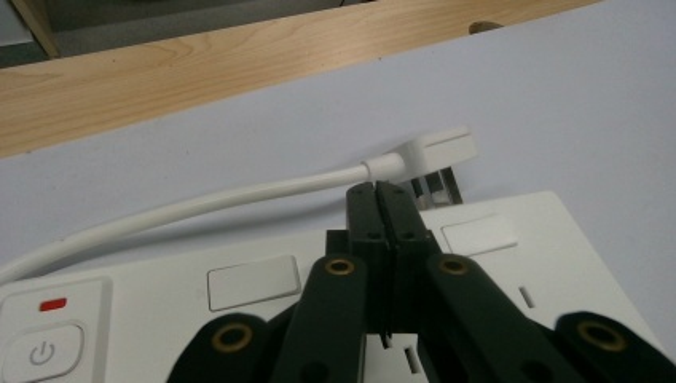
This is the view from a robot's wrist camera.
### Find the distance between the flat white plug at <437, 149> and the camera. Report lengths in metres.
approx. 0.149 metres

### Find the distance between the spot at <585, 126> and the camera. Report lengths in metres.
approx. 0.226 metres

### Find the distance between the spot at <603, 296> and the camera. Report lengths in metres.
approx. 0.131 metres

### Find the distance between the spot at <656, 161> and the camera. Report lengths in metres.
approx. 0.216 metres

### Find the distance between the spot at <397, 327> and the camera. Report lengths in metres.
approx. 0.082 metres

### Find the distance between the spot at <579, 177> and the camera. Report lengths in metres.
approx. 0.199 metres

